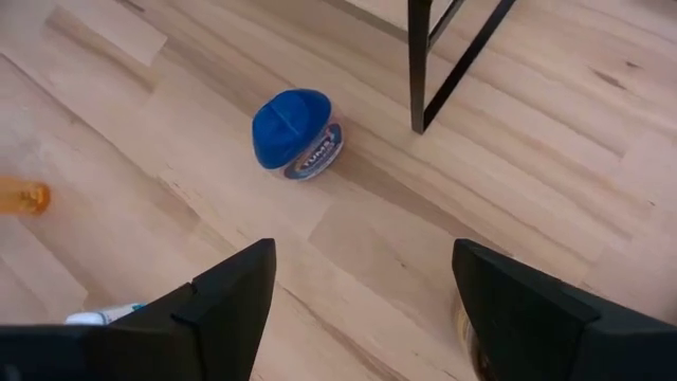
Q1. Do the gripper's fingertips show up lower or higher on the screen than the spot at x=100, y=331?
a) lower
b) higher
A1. b

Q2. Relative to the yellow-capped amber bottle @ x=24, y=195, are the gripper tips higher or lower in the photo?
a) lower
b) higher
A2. a

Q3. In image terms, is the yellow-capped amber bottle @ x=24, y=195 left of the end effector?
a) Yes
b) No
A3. a

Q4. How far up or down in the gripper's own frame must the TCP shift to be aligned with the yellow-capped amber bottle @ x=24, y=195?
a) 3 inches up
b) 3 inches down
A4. b

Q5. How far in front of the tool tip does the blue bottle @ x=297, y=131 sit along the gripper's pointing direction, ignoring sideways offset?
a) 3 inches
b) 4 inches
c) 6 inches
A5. c

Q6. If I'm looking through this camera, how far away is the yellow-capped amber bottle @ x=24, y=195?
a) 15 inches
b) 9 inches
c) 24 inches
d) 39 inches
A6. a

